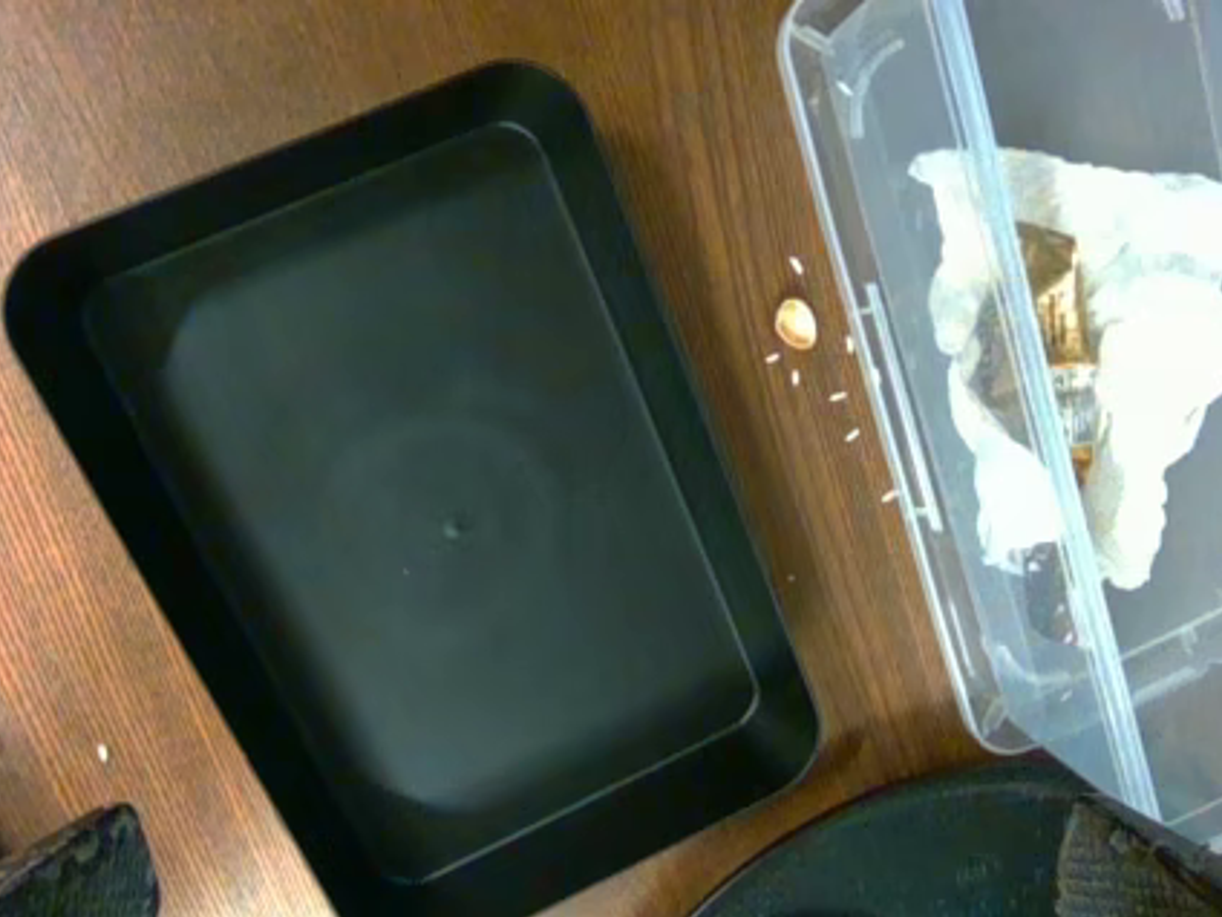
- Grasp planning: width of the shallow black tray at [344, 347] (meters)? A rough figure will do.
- Around 0.20 metres across.
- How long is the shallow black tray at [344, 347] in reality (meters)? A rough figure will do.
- Somewhere around 0.28 metres.
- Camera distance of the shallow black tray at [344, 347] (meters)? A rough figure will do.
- Looks like 0.33 metres.
